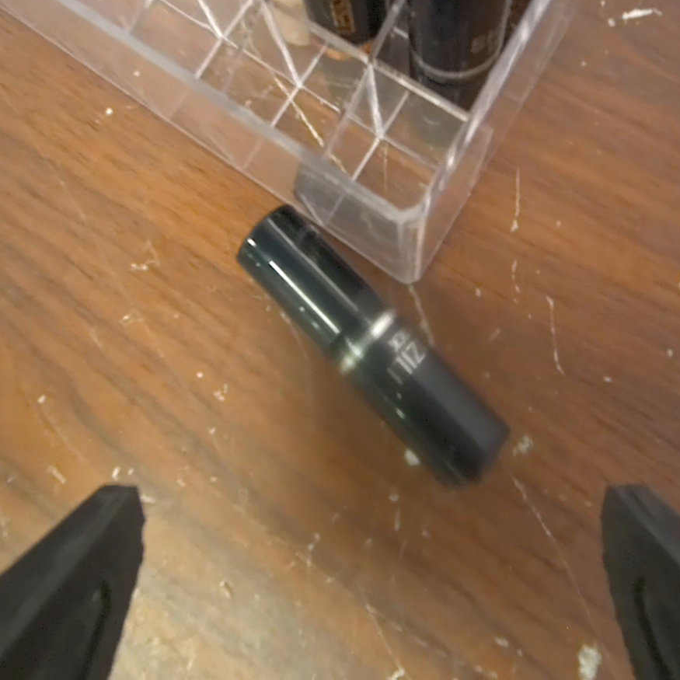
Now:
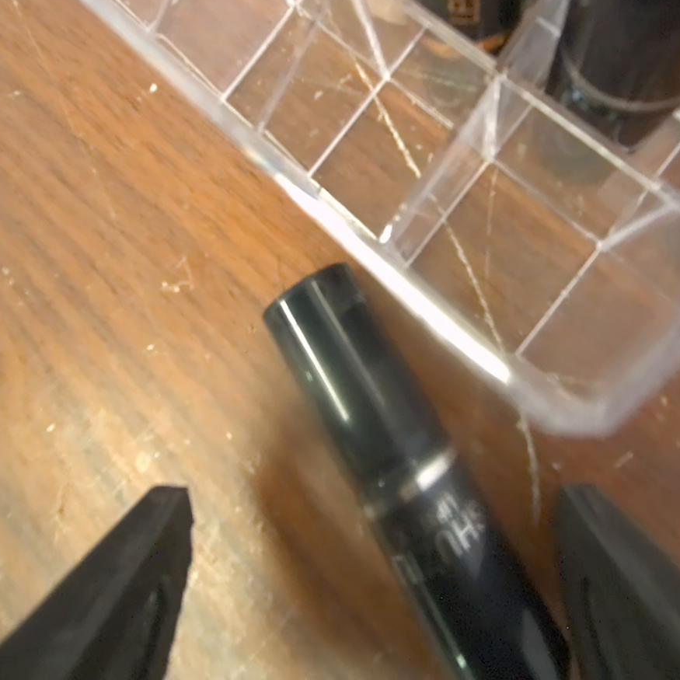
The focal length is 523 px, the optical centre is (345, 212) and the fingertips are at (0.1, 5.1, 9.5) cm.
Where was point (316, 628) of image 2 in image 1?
[286, 508]
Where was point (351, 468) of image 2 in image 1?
[320, 344]
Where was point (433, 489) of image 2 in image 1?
[384, 334]
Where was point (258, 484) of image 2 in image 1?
[228, 407]
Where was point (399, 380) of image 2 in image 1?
[348, 276]
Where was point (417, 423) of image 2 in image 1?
[366, 297]
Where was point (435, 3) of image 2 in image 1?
[326, 22]
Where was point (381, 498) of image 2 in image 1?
[348, 354]
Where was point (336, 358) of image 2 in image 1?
[299, 269]
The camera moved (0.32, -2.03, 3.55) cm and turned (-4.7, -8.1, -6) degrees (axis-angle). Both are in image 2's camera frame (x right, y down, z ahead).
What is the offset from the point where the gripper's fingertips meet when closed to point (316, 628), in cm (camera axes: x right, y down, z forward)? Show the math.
In image 1: (286, 508)
Lens distortion: small
Corrected for the turn = (286, 508) rotated by (4.7, 8.1, 6) degrees = (334, 448)
Parallax in y = 448 - 628 = -180 px
Pixels from centre = 448 - 212 = 236 px
Depth = (focal length × move down - pixels from centre × move ahead) / parallax = (523 × (-2.03) - 236 × 3.55) / (-180) = (-1061.69 - 837.8) / (-180) = -1899.49 / (-180) = 10.6 cm
Right of the camera ≈ -0.6 cm
Down from the camera ≈ 7.9 cm
From the fingertips = (right, down, depth) - fingertips = (-0.6, 7.9, 10.6) - (0.1, 5.1, 9.5) = (-0.7, 2.8, 1.1) cm
Would closing now pinch that exact spot? no
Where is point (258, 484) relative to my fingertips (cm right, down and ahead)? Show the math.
In image 1: (228, 407)
Lens distortion: small
Corrected for the turn = (228, 407) rotated by (4.7, 8.1, 6) degrees = (289, 347)
Parallax in y = 347 - 484 = -137 px
Pixels from centre = 347 - 212 = 135 px
Depth = (focal length × move down - pixels from centre × move ahead) / parallax = (523 × (-2.03) - 135 × 3.55) / (-137) = (-1061.69 - 479.25) / (-137) = -1540.94 / (-137) = 11.2 cm
Right of the camera ≈ -1.9 cm
Down from the camera ≈ 5.5 cm
From the fingertips = (right, down, depth) - fingertips = (-1.9, 5.5, 11.2) - (0.1, 5.1, 9.5) = (-2.0, 0.4, 1.7) cm
Would closing now pinch that exact spot? maybe
